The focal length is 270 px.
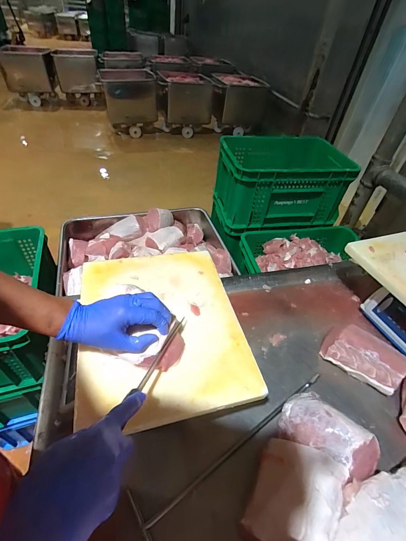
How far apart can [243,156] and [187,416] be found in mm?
1109

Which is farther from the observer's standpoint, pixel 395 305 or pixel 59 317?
pixel 395 305

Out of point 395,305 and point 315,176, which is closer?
point 395,305

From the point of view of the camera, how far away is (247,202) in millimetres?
1062

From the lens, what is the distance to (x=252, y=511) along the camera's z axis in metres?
0.41

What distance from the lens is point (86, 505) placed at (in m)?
0.25

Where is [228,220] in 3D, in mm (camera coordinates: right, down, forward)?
(108, -212, 1171)

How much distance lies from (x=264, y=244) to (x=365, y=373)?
65.6 cm

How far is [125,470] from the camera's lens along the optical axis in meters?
0.47

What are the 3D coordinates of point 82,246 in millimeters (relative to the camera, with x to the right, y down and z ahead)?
(-489, -98, 1106)

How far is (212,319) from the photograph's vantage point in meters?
0.55

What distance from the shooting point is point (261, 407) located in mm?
560

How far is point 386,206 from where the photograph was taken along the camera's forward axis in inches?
80.11

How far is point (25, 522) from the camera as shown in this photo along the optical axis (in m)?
0.23

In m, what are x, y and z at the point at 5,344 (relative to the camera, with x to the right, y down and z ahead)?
(-0.518, 0.195, 0.716)

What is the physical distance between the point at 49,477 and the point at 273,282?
67.5 cm

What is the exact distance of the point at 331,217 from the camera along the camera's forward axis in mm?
1174

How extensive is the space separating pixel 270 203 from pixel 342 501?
91.0 cm

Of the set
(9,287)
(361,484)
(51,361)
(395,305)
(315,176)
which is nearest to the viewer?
(9,287)

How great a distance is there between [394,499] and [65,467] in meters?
0.49

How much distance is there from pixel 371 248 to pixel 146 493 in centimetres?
71.2

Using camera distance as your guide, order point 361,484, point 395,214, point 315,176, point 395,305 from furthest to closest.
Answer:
1. point 395,214
2. point 315,176
3. point 395,305
4. point 361,484

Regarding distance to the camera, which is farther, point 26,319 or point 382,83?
point 382,83
